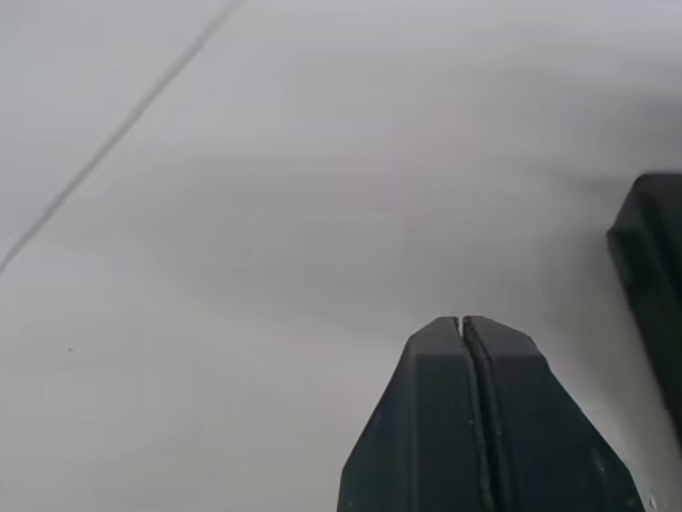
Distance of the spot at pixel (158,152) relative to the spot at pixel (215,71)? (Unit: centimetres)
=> It's about 6 centimetres.
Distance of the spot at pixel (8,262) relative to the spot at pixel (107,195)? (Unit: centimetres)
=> It's about 4 centimetres.
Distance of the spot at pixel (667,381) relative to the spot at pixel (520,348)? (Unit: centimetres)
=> It's about 13 centimetres.
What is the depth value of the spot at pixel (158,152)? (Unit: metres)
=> The camera is 0.25 metres from the spot at pixel (158,152).
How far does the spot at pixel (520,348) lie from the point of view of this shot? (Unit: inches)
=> Roughly 3 inches.
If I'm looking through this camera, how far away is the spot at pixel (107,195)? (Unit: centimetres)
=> Depth: 24 centimetres.
